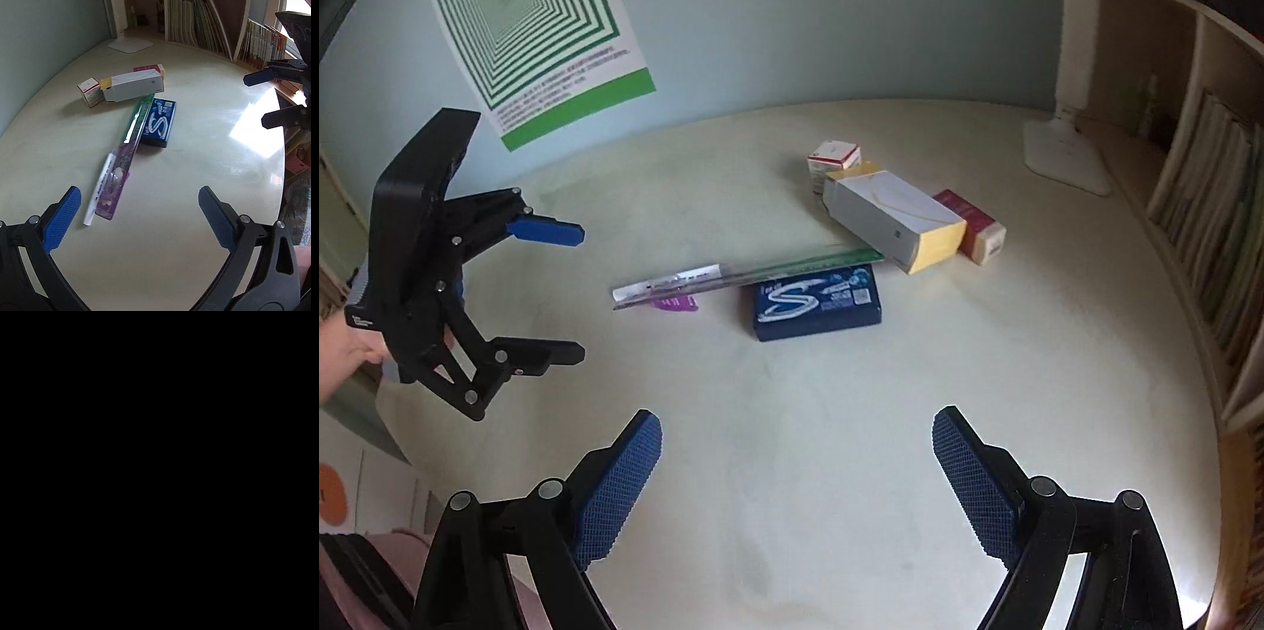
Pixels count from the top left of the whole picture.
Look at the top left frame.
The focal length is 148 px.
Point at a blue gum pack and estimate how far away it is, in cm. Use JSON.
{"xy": [160, 122], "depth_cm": 22.7}
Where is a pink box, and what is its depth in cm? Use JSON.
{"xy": [150, 69], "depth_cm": 29.2}
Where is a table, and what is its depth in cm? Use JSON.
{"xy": [187, 251], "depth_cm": 15.3}
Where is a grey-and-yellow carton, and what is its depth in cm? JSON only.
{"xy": [133, 88], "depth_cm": 25.4}
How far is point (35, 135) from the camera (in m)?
0.270
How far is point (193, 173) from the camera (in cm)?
20.5
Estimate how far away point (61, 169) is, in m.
0.225
